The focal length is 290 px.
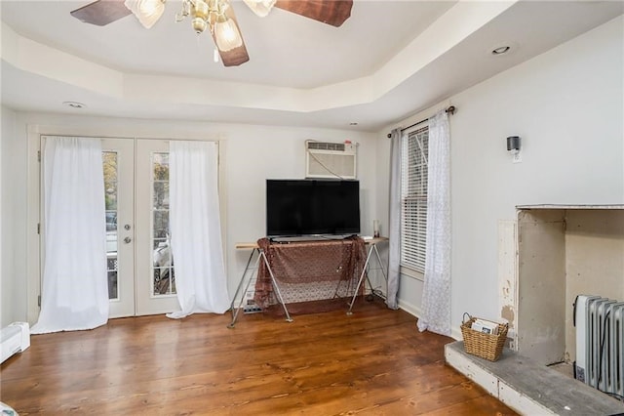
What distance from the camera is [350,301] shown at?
396 centimetres

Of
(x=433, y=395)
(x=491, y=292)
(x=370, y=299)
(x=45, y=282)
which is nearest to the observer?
(x=433, y=395)

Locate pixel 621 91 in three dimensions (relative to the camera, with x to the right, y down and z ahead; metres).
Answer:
(1.79, -0.67, 1.69)

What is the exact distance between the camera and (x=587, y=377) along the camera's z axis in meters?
1.89

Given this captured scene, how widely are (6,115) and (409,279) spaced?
4758mm

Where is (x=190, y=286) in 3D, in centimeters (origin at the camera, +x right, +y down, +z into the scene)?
(-146, 94, 352)

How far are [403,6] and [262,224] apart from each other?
9.11 feet

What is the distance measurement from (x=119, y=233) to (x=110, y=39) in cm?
212

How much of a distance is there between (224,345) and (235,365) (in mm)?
405

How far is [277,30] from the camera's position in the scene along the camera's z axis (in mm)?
2137

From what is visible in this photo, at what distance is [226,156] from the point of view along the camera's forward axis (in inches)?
146

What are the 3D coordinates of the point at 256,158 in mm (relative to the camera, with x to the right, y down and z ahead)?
(-722, -645, 3834)

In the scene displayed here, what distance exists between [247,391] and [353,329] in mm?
1368

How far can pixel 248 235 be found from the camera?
3.82 metres

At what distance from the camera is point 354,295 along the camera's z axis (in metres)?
3.72

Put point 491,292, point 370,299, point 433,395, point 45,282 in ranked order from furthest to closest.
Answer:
1. point 370,299
2. point 45,282
3. point 491,292
4. point 433,395

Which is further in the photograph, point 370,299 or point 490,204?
point 370,299

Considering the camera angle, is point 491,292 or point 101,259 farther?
point 101,259

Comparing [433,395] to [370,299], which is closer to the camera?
[433,395]

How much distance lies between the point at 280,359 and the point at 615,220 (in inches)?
104

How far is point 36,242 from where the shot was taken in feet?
10.5

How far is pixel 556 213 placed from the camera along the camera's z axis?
7.29 ft

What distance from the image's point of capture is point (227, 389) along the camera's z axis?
2105mm
